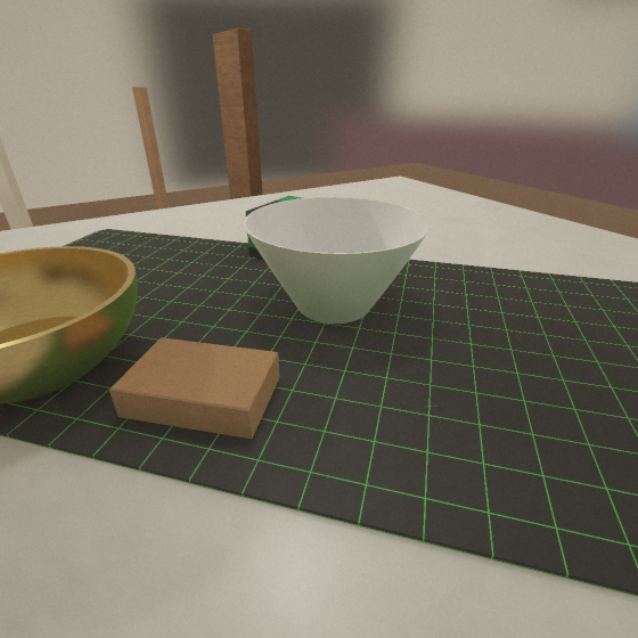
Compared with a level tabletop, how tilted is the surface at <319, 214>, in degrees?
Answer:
63
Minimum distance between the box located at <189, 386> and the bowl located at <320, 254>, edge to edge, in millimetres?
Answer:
51
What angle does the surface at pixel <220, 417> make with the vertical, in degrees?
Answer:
0
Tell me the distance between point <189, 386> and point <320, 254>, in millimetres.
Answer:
100
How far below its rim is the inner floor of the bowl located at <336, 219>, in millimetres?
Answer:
65
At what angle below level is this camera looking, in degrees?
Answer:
31
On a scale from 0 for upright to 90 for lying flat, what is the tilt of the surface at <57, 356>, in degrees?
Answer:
15
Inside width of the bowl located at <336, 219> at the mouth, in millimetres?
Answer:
125
